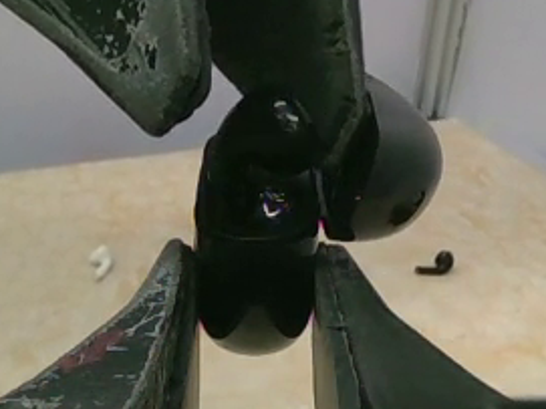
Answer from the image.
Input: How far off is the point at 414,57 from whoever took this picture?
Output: 935 mm.
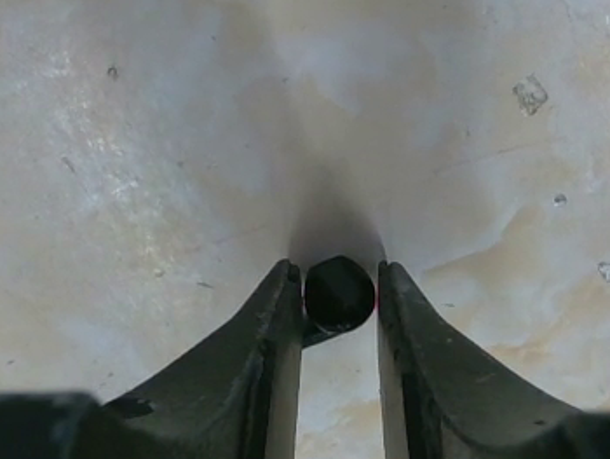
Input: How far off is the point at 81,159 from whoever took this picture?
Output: 144 mm.
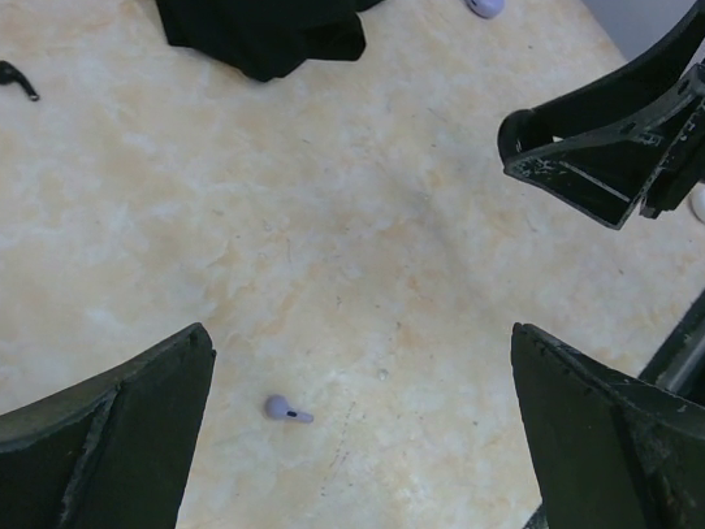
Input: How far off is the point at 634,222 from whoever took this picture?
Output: 579 mm.
